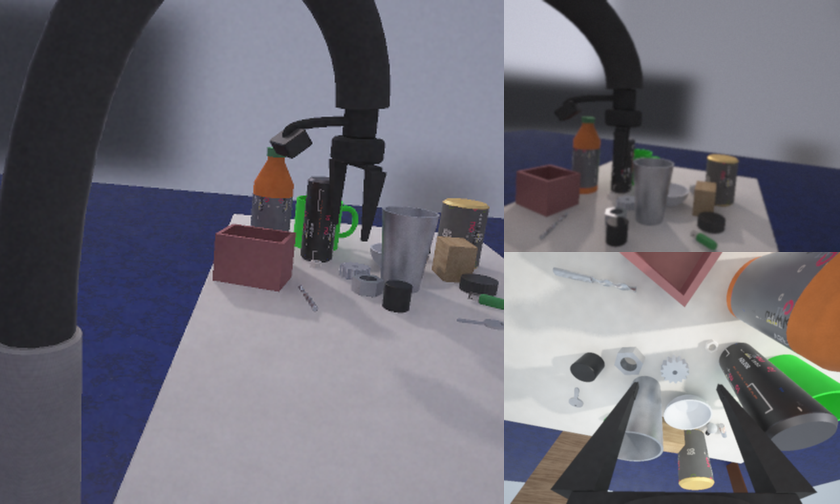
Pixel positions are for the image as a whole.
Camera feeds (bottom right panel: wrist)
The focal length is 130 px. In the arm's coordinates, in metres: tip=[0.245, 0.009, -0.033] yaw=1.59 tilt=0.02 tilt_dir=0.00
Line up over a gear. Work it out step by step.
Gear: at (673, 366)
Spot straight below the gripper: (676, 363)
Gap right in the image: about -0.004 m
Gap up in the image: about -0.005 m
Image right, in the arm's axes = (cos(yaw), sin(yaw)) = (cos(1.59), sin(1.59)) = (-0.019, 1.000)
Image up, in the arm's axes = (-sin(yaw), cos(yaw)) = (-1.000, -0.019)
Move = gap right * image right + gap up * image up = -0.004 * (-0.019, 1.000) + (-0.005) * (-1.000, -0.019) = (0.005, -0.004) m
New position = tip + move = (0.245, 0.009) + (0.005, -0.004) = (0.250, 0.005) m
Distance to move = sqrt(0.005^2 + (-0.004)^2) = 0.006 m
Lined up before the move (within 0.02 m)? 0.006 < 0.02, so yes
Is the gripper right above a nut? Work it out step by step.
Nut: at (712, 348)
Spot straight below the gripper: (676, 363)
Gap right in the image: about 0.053 m
Gap up in the image: about 0.020 m
Image right, in the arm's axes = (cos(yaw), sin(yaw)) = (cos(1.59), sin(1.59)) = (-0.019, 1.000)
Image up, in the arm's axes = (-sin(yaw), cos(yaw)) = (-1.000, -0.019)
Move = gap right * image right + gap up * image up = 0.053 * (-0.019, 1.000) + 0.020 * (-1.000, -0.019) = (-0.021, 0.053) m
New position = tip + move = (0.245, 0.009) + (-0.021, 0.053) = (0.224, 0.062) m
Distance to move = sqrt((-0.021)^2 + 0.053^2) = 0.057 m
Lined up (within 0.02 m)? 0.057 >= 0.02, so no
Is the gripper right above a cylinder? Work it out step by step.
Cylinder: at (587, 367)
Spot straight below the gripper: (676, 363)
Gap right in the image: about -0.126 m
Gap up in the image: about 0.000 m
Image right, in the arm's axes = (cos(yaw), sin(yaw)) = (cos(1.59), sin(1.59)) = (-0.019, 1.000)
Image up, in the arm's axes = (-sin(yaw), cos(yaw)) = (-1.000, -0.019)
Move = gap right * image right + gap up * image up = -0.126 * (-0.019, 1.000) + 0.000 * (-1.000, -0.019) = (0.002, -0.126) m
New position = tip + move = (0.245, 0.009) + (0.002, -0.126) = (0.247, -0.117) m
Distance to move = sqrt(0.002^2 + (-0.126)^2) = 0.126 m
Lined up (within 0.02 m)? 0.126 >= 0.02, so no
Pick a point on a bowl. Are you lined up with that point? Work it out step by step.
Bowl: at (688, 412)
Spot straight below the gripper: (676, 363)
Gap right in the image: about 0.032 m
Gap up in the image: about -0.133 m
Image right, in the arm's axes = (cos(yaw), sin(yaw)) = (cos(1.59), sin(1.59)) = (-0.019, 1.000)
Image up, in the arm's axes = (-sin(yaw), cos(yaw)) = (-1.000, -0.019)
Move = gap right * image right + gap up * image up = 0.032 * (-0.019, 1.000) + (-0.133) * (-1.000, -0.019) = (0.132, 0.035) m
New position = tip + move = (0.245, 0.009) + (0.132, 0.035) = (0.377, 0.044) m
Distance to move = sqrt(0.132^2 + 0.035^2) = 0.137 m
Lined up (within 0.02 m)? 0.137 >= 0.02, so no
